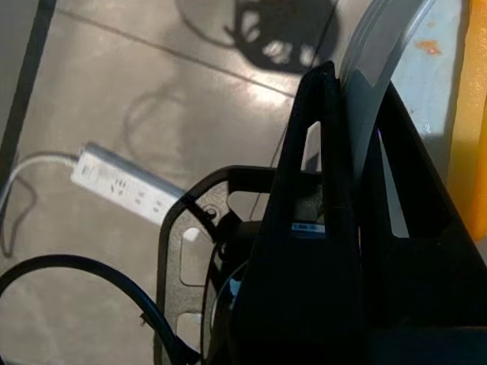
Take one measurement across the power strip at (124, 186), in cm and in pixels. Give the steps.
Real size: about 6.3 cm
Edge pixels: (116, 203), (135, 165)
Apparent size = sqrt((135 - 116)^2 + (203 - 165)^2) = 42 px
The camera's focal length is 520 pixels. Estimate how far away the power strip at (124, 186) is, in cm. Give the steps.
Depth = focal length * real size / apparent size = 520 * 6.3 / 42 = 78.0 cm
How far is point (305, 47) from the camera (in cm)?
75.1
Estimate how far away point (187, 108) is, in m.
0.769
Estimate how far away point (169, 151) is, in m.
0.785
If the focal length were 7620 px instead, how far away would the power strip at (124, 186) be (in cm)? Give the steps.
Depth = focal length * real size / apparent size = 7620 * 6.3 / 42 = 1143.0 cm
